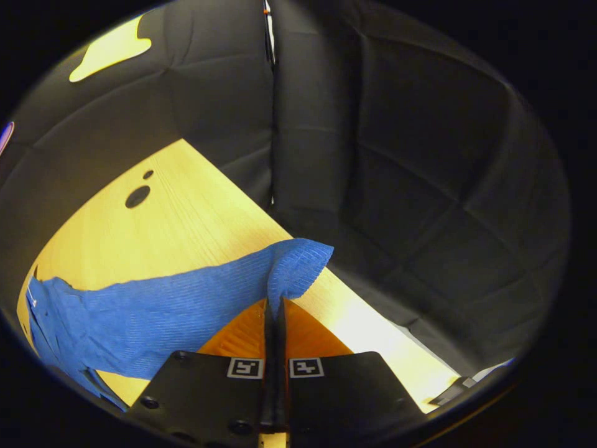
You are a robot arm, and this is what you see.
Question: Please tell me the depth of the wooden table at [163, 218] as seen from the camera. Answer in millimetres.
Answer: Roughly 203 millimetres.

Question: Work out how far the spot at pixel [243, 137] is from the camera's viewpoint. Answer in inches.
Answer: Roughly 20 inches.

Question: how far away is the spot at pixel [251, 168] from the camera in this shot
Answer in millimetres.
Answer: Roughly 621 millimetres.

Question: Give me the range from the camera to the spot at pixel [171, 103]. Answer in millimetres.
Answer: Roughly 273 millimetres.

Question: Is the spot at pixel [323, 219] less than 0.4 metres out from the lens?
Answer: No.

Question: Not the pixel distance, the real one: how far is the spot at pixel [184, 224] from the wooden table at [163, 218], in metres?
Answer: Roughly 0.04 metres.

